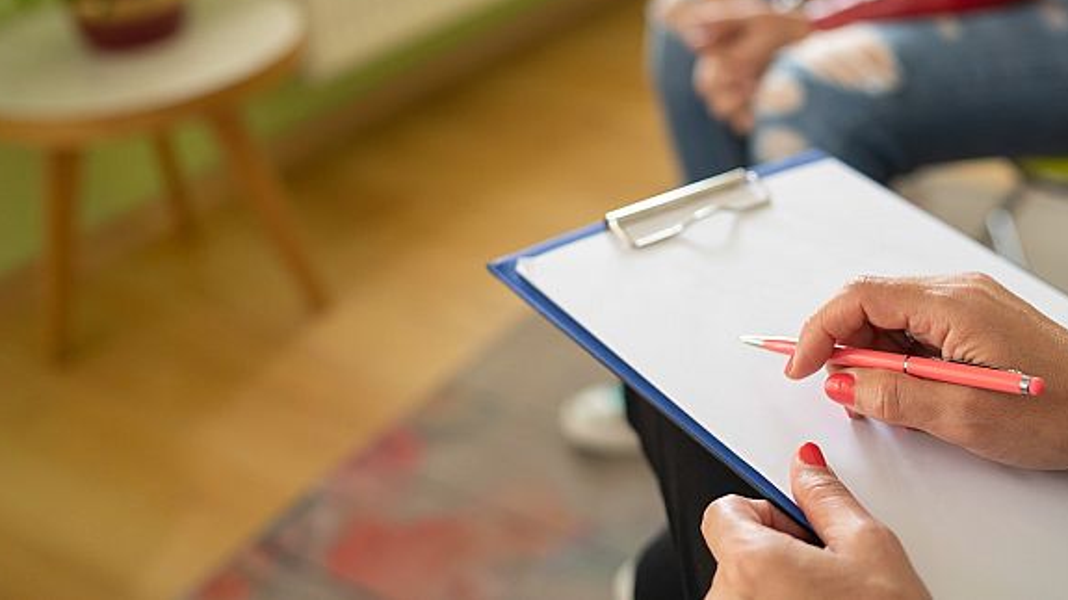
**wondering how long the coral pen at pixel (916,366) is**
0.15 m.

**Could you estimate how far the coral pen at pixel (916,366) is from the camera?**
1.04 m.

**Hey, which is nearer the camera, the ripped blue jeans at pixel (968,84) or the terracotta plant pot at pixel (129,8)?**
The ripped blue jeans.

